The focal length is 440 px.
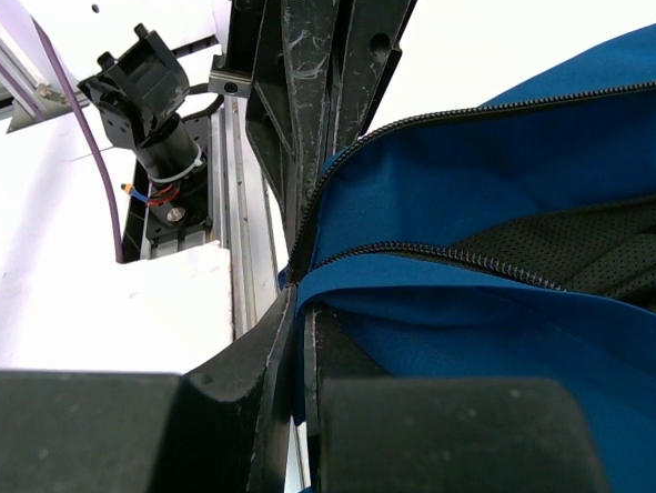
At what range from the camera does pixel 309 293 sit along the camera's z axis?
12.6cm

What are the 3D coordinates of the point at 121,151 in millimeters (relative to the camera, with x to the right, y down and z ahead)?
(-277, -127, 576)

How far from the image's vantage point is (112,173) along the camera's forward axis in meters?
0.548

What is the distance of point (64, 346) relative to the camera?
0.386 metres

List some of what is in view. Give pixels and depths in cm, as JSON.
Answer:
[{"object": "blue hem", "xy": [411, 300], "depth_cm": 13.9}]

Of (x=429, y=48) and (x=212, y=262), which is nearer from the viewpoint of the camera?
(x=212, y=262)

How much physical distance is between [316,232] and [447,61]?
0.447 metres

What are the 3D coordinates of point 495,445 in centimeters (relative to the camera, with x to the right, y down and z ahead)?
(1.3, 1.5, 3.2)

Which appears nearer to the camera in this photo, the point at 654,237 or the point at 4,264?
the point at 654,237

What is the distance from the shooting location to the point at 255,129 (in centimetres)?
19.9

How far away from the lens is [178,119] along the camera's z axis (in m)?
0.457

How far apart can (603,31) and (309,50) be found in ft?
1.575

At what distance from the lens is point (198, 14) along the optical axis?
2.206 ft

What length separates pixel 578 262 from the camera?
0.205 meters

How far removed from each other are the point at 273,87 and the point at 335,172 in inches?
2.32

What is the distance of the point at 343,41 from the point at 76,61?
326 mm

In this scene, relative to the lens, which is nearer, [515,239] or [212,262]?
[515,239]

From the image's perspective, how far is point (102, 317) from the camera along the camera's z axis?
0.398 metres
